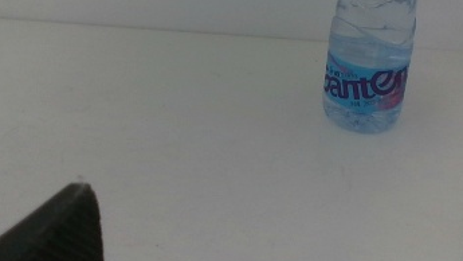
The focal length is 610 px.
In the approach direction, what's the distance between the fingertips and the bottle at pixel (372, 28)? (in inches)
12.9 in.

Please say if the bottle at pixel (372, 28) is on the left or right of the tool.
Right.

